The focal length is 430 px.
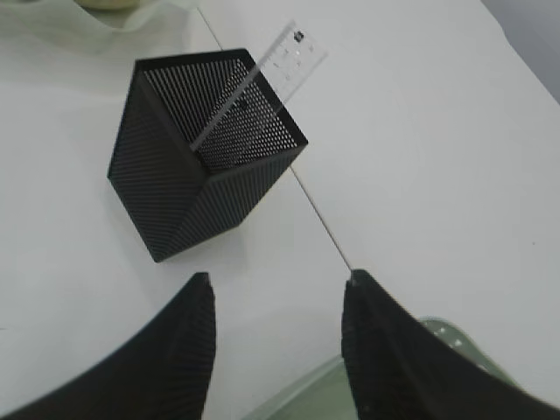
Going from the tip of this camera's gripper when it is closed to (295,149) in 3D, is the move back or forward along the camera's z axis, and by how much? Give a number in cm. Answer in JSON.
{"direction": "forward", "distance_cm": 11.8}

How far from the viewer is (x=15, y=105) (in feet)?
0.970

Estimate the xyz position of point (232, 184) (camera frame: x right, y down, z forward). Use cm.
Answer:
(-2.6, -0.5, 22.3)

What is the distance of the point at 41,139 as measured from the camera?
29.1 centimetres

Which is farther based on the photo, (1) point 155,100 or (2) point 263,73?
(2) point 263,73

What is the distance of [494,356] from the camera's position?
37.6cm

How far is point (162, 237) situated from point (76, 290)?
5.7cm

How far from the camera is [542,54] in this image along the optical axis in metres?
0.813

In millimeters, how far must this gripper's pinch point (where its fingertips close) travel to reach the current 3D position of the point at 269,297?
193

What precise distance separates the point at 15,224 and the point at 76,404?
23.2 centimetres

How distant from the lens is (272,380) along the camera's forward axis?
0.279m

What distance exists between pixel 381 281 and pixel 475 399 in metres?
0.307

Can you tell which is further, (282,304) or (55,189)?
(282,304)

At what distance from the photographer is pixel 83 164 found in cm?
29.5

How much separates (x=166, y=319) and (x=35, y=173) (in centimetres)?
23.3

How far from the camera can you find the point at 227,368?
0.885 feet

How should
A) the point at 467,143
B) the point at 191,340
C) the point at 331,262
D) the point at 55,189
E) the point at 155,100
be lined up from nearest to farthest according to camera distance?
the point at 191,340
the point at 155,100
the point at 55,189
the point at 331,262
the point at 467,143

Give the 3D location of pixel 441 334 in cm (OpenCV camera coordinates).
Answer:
(9.1, 8.1, 24.7)

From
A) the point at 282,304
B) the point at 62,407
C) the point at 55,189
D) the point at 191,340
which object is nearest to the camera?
the point at 62,407

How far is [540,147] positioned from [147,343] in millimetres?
678

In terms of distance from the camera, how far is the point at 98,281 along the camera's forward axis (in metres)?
0.261

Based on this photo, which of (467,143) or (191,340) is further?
(467,143)

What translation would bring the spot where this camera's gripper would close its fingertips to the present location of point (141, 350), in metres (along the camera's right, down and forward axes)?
(-0.025, 0.004, -0.041)

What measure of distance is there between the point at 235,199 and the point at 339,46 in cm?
34.3

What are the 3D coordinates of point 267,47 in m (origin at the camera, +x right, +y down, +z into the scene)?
(-0.015, -0.154, 0.458)

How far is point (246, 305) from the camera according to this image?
0.972ft

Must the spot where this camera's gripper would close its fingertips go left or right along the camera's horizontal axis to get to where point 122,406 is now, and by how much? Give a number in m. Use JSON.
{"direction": "left", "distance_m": 0.022}
